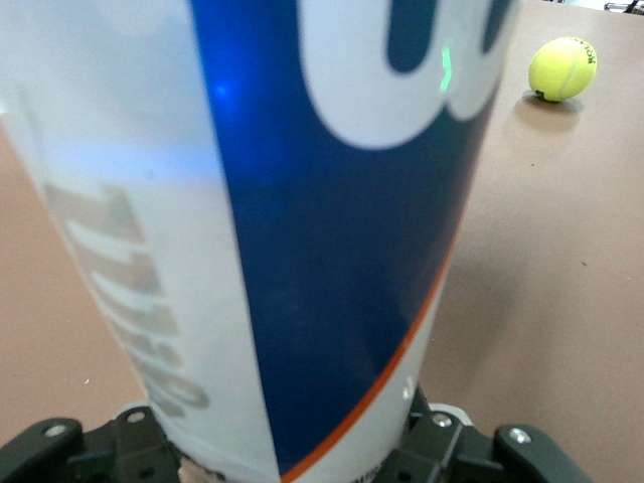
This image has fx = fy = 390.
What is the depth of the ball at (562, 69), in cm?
44.2
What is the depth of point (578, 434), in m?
0.18
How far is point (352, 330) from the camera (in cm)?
6.0
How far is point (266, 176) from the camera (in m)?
0.04
